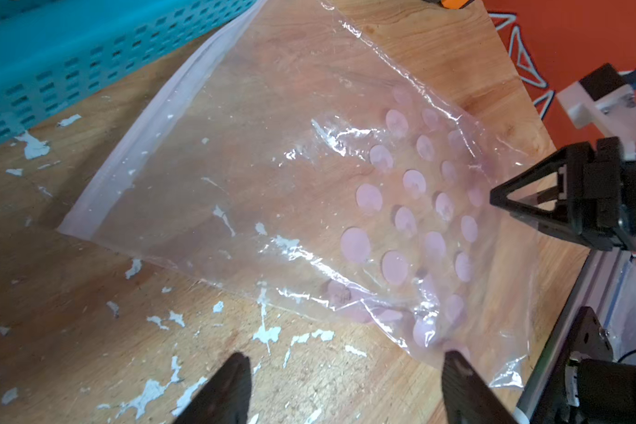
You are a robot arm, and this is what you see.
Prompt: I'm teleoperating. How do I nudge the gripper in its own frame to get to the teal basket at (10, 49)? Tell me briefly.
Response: It's 8.8cm to the left, 8.2cm up and 2.6cm forward.

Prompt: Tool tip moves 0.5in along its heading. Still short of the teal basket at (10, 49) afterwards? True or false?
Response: True

